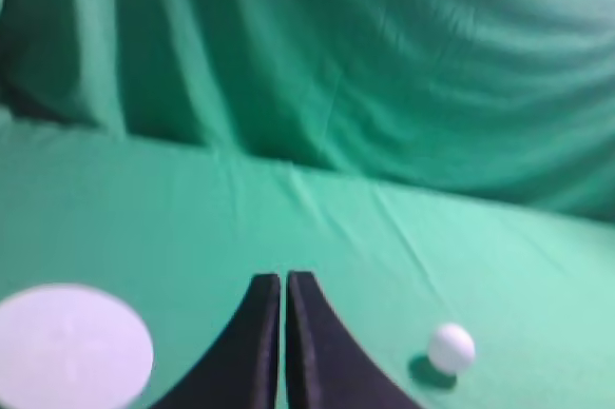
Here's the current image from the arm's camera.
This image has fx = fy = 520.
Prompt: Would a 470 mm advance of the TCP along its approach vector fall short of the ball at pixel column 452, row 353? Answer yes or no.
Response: no

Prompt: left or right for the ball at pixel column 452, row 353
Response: right

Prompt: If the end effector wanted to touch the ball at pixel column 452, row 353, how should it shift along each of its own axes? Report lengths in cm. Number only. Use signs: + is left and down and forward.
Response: [-14.2, 22.3, 25.4]

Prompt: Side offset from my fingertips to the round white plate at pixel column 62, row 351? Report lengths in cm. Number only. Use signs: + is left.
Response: 15.1

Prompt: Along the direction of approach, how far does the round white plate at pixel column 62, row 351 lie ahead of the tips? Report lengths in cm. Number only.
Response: 19.1

